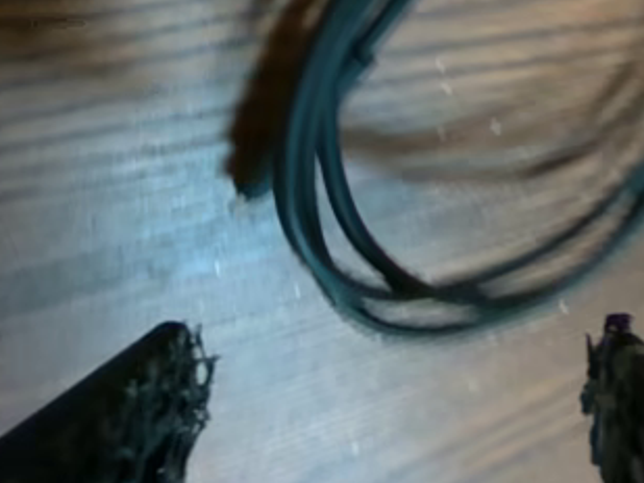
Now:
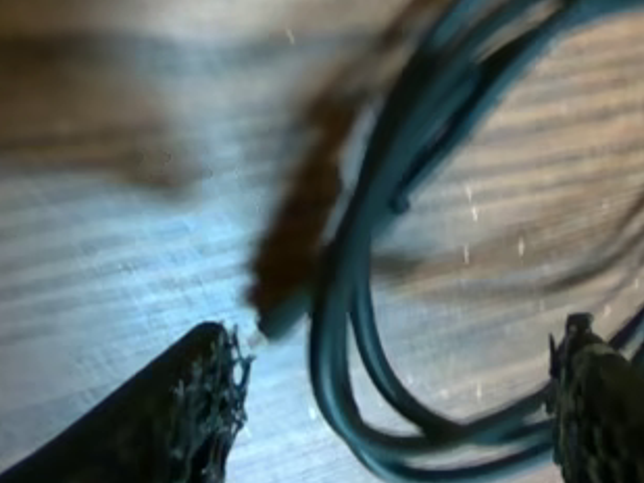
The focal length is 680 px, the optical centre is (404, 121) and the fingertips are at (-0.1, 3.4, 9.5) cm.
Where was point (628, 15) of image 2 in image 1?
out of view
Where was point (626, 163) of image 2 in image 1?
[598, 42]
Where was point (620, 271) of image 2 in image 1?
[596, 159]
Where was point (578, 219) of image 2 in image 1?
[552, 100]
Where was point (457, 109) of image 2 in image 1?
out of view
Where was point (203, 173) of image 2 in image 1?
[175, 38]
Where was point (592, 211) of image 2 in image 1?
[566, 92]
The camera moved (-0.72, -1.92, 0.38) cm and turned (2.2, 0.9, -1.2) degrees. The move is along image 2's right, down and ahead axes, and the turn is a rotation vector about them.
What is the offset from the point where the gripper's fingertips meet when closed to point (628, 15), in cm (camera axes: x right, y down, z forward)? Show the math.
In image 1: out of view, so can't triangulate
Depth ≈ 12.4 cm
Right of the camera = (x - centre x) × depth / focal length = (628 - 404) × 12.4 / 680 = 4.1 cm
Down from the camera = (y - centre y) × depth / focal length = (15 - 121) × 12.4 / 680 = -1.9 cm
From the fingertips = (right, down, depth) - fingertips = (4.1, -1.9, 12.4) - (-0.1, 3.4, 9.5) = (4.2, -5.3, 2.9) cm
Between the fingers? no
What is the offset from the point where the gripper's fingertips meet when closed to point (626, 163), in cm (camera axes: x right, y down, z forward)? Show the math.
In image 1: (598, 42)
Lens distortion: small
Without the rotation = (598, 42) rotated by (-2.2, -0.9, 1.2) degrees = (587, 73)
Parallax in y = 73 - 163 = -90 px
Pixels from centre = 73 - 121 = -48 px
Depth = (focal length × move down - pixels from centre × move ahead) / parallax = (680 × (-1.92) - (-48) × 0.38) / (-90) = (-1305.6 - (-18.24)) / (-90) = -1287.36 / (-90) = 14.3 cm
Right of the camera = (x - centre x) × depth / focal length = (626 - 404) × 14.3 / 680 = 4.7 cm
Down from the camera = (y - centre y) × depth / focal length = (163 - 121) × 14.3 / 680 = 0.9 cm
From the fingertips = (right, down, depth) - fingertips = (4.7, 0.9, 14.3) - (-0.1, 3.4, 9.5) = (4.8, -2.5, 4.8) cm
Between the fingers? no
